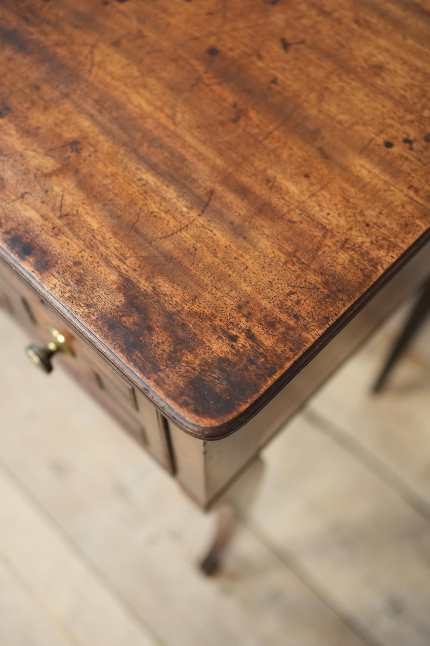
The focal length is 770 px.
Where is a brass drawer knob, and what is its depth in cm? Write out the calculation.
Location: (48, 351)
Edge pixels: (32, 363), (65, 338)
Size in the image = √((65 - 32)² + (363 - 338)²) = 41 px
True size ≈ 3.0 cm
Distance from the camera = focal length × true size / size in the image = 770 × 3.0 / 41 = 56.3 cm
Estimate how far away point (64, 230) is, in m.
0.500
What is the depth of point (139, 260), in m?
0.493
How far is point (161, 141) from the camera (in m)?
0.534
